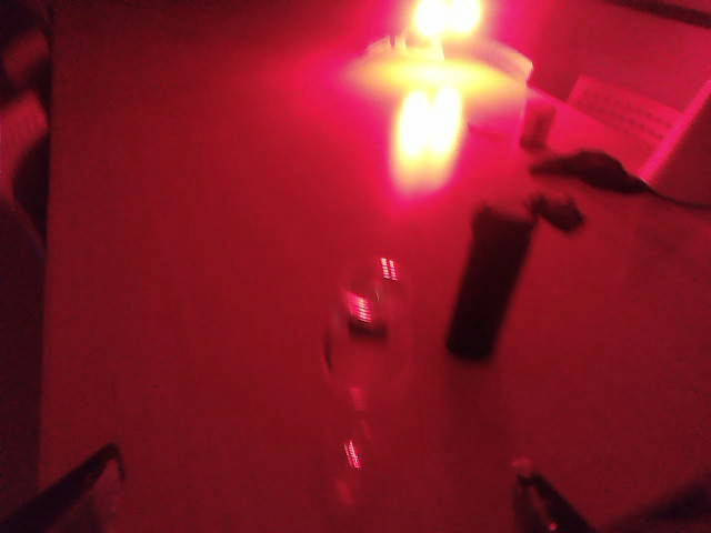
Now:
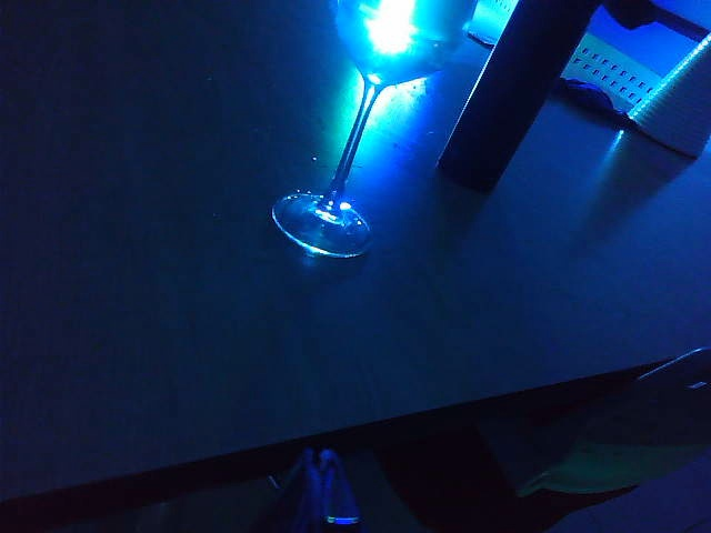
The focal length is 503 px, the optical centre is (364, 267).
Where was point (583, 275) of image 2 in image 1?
[585, 447]
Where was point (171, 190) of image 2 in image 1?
[260, 468]
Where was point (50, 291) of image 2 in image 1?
out of view
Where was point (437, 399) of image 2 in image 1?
out of view
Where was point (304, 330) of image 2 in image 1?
out of view
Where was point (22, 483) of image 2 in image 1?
out of view
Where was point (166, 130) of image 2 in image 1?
[247, 401]
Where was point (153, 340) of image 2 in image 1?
out of view
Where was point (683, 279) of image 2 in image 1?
[684, 416]
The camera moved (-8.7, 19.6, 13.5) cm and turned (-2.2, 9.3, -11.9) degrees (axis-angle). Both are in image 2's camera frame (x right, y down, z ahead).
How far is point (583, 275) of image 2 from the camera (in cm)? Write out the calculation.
Same point in image 1: (585, 447)
Lens distortion: small
Corrected for the turn = (585, 447) rotated by (2.2, -9.3, 11.9) degrees = (455, 448)
Disparity in y = 448 - 275 = 173 px
Pixels from centre = 448 - 267 = 181 px
Depth = (focal length × move down - pixels from centre × move ahead) / disparity = (503 × 19.6 - 181 × 13.5) / 173 = (9858.8 - 2443.5) / 173 = 7415.3 / 173 = 42.9 cm
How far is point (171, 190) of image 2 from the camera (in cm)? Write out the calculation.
Same point in image 1: (260, 468)
Lens distortion: small
Corrected for the turn = (260, 468) rotated by (2.2, -9.3, 11.9) degrees = (134, 421)
Disparity in y = 421 - 190 = 231 px
Pixels from centre = 421 - 267 = 154 px
Depth = (focal length × move down - pixels from centre × move ahead) / disparity = (503 × 19.6 - 154 × 13.5) / 231 = (9858.8 - 2079) / 231 = 7779.8 / 231 = 33.7 cm
